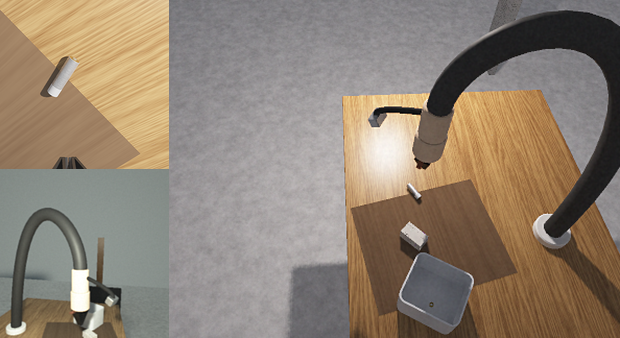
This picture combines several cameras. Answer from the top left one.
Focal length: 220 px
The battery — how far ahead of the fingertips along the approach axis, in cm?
11.7
